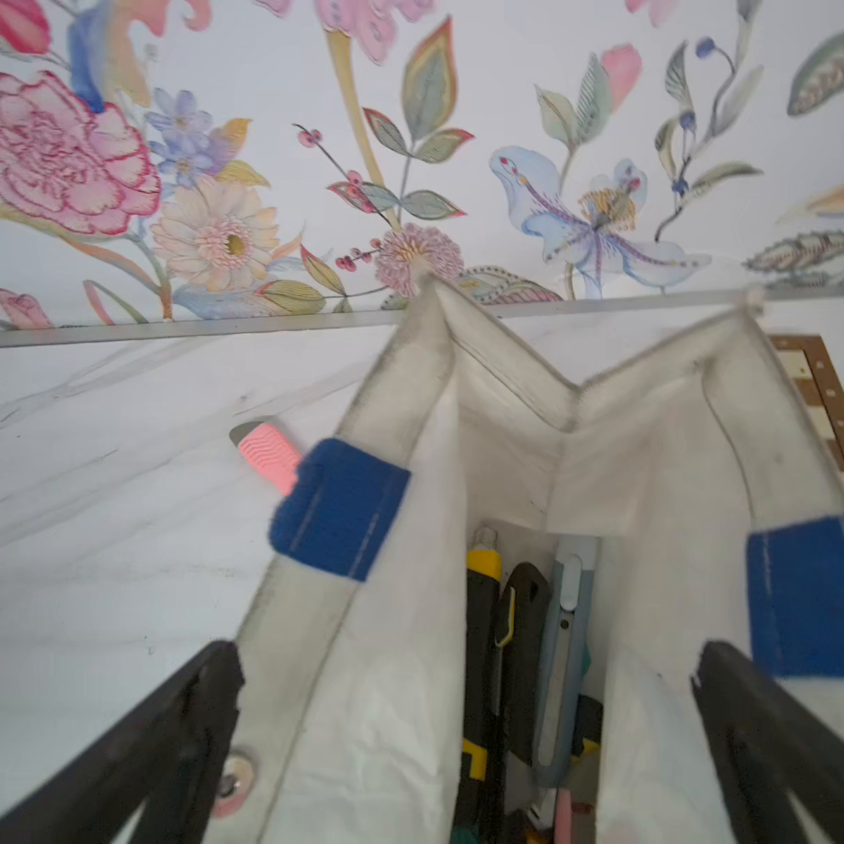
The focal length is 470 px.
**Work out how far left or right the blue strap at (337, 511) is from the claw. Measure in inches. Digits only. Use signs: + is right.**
-1.7

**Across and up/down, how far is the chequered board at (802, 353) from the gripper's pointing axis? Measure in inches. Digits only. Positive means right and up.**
[10.7, -1.9]

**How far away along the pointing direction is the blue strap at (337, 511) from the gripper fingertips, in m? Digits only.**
0.060

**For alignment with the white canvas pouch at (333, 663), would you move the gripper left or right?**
left

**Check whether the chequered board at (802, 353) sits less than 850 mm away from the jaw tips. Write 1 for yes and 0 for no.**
1

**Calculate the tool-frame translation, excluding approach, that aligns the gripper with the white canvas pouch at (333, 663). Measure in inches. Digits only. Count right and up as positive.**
[-1.7, -1.9]

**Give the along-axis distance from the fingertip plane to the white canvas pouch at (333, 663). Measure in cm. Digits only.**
3.8

